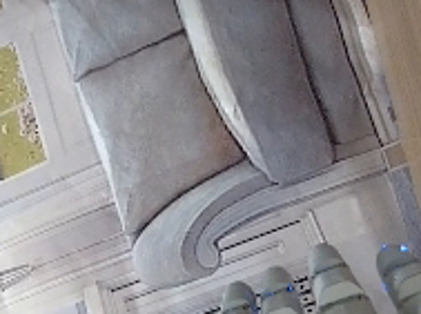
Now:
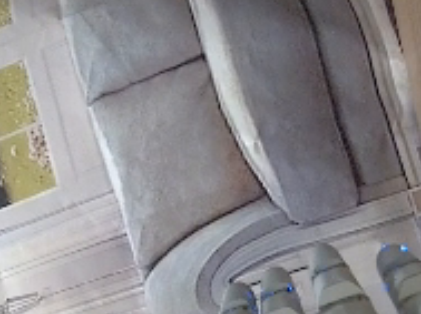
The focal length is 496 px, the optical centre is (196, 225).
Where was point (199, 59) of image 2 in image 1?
[180, 33]
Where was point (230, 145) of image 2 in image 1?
[211, 113]
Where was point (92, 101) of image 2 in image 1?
[79, 78]
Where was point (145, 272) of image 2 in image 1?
[133, 238]
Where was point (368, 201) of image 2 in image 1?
[343, 159]
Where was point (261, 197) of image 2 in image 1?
[242, 160]
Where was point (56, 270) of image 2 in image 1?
[47, 241]
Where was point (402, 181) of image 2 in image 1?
[374, 139]
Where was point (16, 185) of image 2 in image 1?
[7, 162]
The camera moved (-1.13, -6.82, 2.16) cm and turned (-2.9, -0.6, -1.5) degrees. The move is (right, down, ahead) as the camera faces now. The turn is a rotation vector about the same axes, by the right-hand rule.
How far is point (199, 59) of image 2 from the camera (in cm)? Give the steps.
In image 1: (180, 33)
Lens distortion: small, but non-square pixels can throw off triangulation
Depth by eye ≈ 56.7 cm
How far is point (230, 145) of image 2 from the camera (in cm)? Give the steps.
In image 1: (211, 113)
Lens distortion: small, but non-square pixels can throw off triangulation
Depth by eye ≈ 55.8 cm
